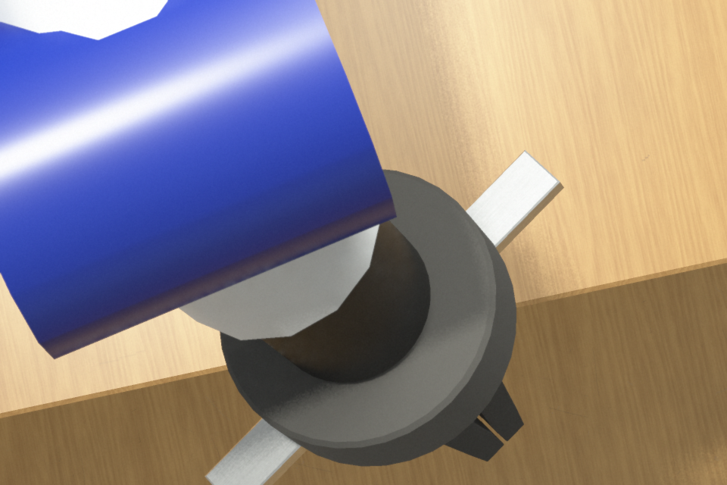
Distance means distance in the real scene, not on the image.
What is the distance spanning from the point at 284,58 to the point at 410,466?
1249mm

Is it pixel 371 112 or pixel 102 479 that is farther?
pixel 102 479

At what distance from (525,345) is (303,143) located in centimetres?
124.3

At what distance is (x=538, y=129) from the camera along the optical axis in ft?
3.198

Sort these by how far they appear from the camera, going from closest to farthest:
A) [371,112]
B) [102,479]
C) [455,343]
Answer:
[455,343] < [371,112] < [102,479]

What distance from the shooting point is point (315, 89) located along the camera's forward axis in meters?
0.498

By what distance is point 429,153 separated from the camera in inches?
38.34

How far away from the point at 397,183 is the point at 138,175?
0.581ft

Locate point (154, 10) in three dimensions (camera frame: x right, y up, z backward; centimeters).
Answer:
(-4.4, 4.9, -50.3)

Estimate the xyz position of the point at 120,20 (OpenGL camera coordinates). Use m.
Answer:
(-0.051, 0.047, -0.502)

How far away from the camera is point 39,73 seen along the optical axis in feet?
1.643

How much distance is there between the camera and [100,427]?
172.8 cm

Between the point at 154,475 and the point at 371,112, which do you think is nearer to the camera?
the point at 371,112

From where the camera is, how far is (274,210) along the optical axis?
0.509m

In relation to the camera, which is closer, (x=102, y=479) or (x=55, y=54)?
(x=55, y=54)

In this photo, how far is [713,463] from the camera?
1.732 meters

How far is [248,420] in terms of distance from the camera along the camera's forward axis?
5.675 ft

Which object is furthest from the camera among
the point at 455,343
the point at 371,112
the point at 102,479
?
the point at 102,479

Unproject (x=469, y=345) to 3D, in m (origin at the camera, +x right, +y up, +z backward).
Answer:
(0.028, -0.028, -0.644)

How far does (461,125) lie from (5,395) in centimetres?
21.5

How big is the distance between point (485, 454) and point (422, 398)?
145mm

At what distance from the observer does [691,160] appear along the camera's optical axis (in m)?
0.975
